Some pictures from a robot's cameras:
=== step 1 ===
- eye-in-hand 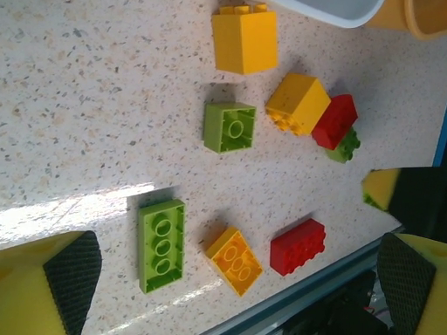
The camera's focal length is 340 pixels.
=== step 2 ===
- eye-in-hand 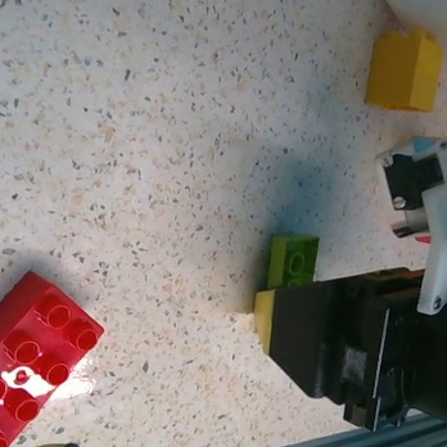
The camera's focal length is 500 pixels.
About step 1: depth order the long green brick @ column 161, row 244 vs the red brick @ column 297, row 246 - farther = the red brick
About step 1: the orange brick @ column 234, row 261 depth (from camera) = 28 cm
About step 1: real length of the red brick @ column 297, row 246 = 7 cm
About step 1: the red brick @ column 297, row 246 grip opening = 4 cm
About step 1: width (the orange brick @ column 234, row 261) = 3 cm
